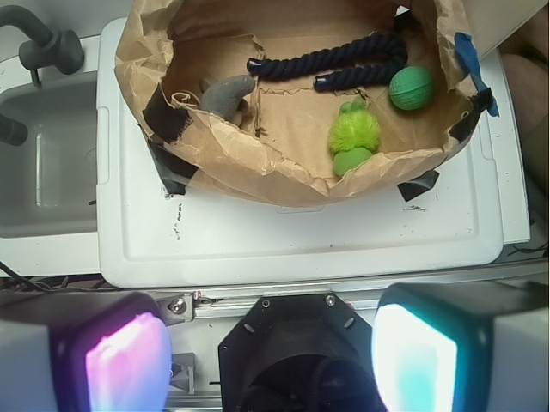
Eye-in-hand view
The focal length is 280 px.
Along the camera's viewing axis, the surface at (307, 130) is 27.9 cm out.
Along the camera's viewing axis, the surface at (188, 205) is 28.0 cm out.
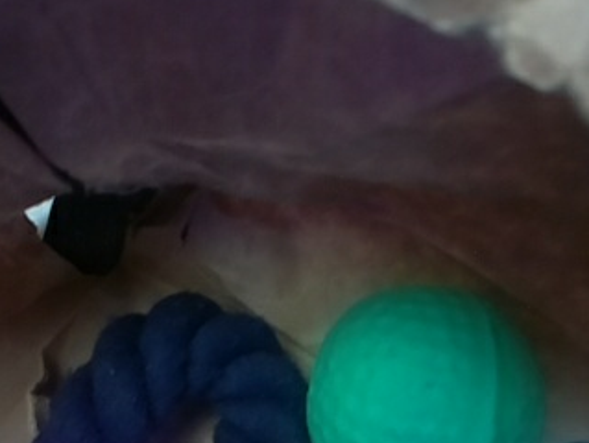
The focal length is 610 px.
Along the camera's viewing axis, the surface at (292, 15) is 6.5 cm out.
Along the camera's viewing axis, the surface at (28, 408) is 11.3 cm out.
